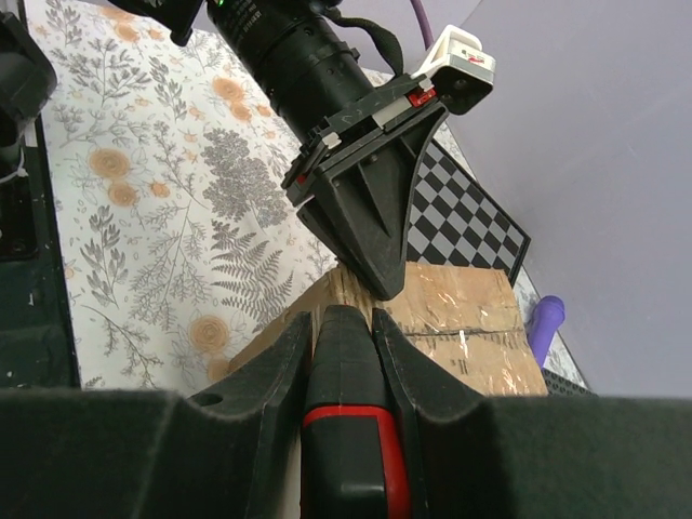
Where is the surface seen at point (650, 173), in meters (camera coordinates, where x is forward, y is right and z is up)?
(0.640, 0.463, 0.138)

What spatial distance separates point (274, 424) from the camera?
70 millimetres

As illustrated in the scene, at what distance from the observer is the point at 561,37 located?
0.721 meters

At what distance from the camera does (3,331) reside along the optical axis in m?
0.339

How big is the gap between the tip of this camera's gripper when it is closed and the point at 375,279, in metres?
0.100

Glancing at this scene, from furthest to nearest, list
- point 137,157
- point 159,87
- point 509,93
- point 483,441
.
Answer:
point 509,93 > point 159,87 > point 137,157 > point 483,441

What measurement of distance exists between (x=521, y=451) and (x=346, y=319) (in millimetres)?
106

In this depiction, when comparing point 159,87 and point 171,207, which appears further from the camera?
point 159,87

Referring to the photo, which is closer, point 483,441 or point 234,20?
point 483,441

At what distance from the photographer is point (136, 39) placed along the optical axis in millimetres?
555

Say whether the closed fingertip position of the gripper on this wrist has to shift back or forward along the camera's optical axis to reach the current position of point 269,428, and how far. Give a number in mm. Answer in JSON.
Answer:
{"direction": "back", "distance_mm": 82}

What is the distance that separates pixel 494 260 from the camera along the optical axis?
70.4cm

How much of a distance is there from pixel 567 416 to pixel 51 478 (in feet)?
0.125

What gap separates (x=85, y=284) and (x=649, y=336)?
30.36 inches

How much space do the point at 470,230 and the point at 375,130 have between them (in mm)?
507

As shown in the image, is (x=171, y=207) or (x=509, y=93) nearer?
(x=171, y=207)

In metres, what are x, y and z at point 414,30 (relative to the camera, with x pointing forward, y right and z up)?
(0.842, 0.136, 0.466)

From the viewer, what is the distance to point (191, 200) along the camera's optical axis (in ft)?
1.589

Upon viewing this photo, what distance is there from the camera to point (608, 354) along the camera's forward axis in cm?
71.0

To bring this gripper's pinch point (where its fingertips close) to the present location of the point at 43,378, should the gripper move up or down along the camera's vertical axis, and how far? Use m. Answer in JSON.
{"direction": "down", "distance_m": 0.073}

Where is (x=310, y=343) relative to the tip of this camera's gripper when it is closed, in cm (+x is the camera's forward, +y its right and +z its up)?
(-2.0, -0.9, -0.5)

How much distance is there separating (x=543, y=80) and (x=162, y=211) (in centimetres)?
68.0

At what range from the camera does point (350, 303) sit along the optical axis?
0.253 metres

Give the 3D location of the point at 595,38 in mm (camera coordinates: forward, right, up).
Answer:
(682, 404, 367)

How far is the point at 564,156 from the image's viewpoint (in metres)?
0.735

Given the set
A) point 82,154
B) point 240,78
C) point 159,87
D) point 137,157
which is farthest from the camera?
point 240,78

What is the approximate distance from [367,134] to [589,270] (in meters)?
0.638
